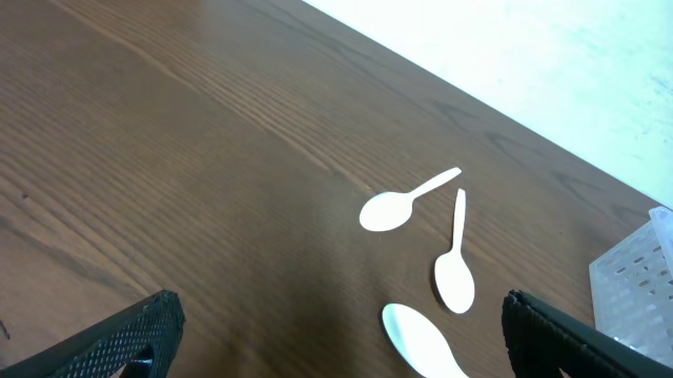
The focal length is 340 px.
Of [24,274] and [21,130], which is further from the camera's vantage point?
[21,130]

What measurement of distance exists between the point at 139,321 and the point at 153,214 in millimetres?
186

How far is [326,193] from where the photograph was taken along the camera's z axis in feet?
1.02

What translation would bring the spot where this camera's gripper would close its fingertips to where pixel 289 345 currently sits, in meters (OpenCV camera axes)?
(-0.030, 0.065, 0.119)

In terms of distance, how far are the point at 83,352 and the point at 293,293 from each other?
0.18m

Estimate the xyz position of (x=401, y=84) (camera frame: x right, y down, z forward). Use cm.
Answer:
(9.2, -15.6, 50.6)

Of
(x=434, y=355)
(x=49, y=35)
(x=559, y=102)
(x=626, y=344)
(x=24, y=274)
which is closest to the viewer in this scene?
(x=24, y=274)

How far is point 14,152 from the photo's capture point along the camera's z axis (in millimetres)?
236

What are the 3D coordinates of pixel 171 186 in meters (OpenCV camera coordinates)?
(-0.128, -0.003, 0.261)

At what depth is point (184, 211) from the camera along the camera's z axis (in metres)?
0.25

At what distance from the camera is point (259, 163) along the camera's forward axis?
0.31 metres

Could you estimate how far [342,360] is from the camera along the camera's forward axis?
21.9cm

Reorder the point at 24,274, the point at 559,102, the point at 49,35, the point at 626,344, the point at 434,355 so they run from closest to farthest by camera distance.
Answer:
the point at 24,274
the point at 434,355
the point at 626,344
the point at 49,35
the point at 559,102

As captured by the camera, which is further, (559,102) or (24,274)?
(559,102)

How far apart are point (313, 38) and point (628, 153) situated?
0.52 metres

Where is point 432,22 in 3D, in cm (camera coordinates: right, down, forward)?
(14.7, -26.2, 53.2)

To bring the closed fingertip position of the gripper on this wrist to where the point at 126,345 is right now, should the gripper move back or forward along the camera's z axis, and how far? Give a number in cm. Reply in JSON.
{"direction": "back", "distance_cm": 2.3}

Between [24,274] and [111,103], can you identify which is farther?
[111,103]

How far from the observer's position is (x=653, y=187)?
0.54 meters

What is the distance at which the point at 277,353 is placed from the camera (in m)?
0.21

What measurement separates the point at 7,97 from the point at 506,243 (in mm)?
456

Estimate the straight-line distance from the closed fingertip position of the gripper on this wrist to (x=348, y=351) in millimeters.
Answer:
148

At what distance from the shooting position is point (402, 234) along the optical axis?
0.31m

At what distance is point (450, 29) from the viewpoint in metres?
0.53

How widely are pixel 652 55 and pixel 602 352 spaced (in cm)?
57.3

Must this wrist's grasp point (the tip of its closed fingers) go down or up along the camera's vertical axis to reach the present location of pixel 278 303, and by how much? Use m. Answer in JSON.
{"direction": "down", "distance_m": 0.043}

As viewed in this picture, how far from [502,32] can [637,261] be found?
359 millimetres
